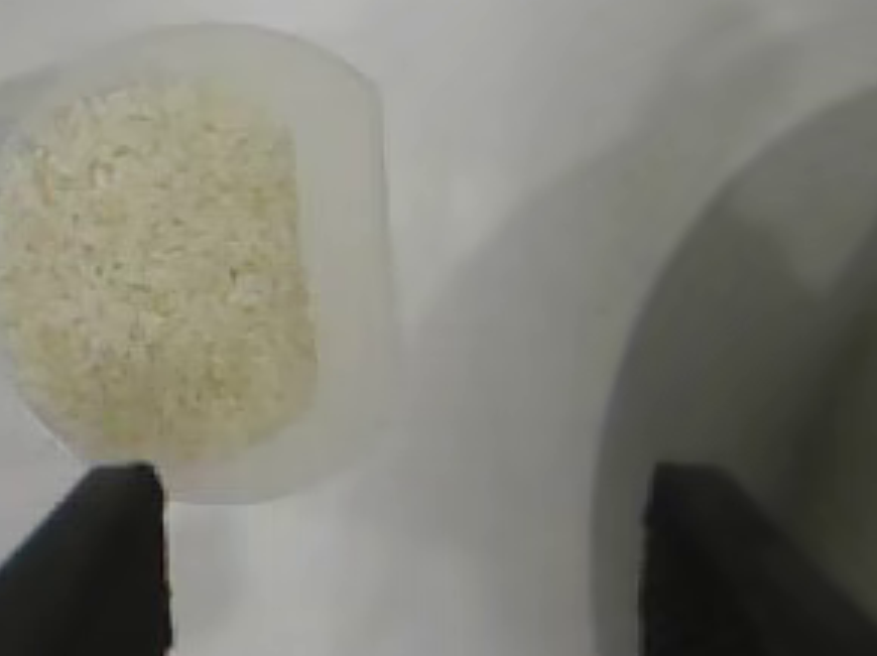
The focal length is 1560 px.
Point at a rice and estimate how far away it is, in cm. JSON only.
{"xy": [140, 234], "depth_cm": 24.2}
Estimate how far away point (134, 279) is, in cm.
24.0
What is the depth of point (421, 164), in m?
0.317
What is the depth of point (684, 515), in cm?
11.1
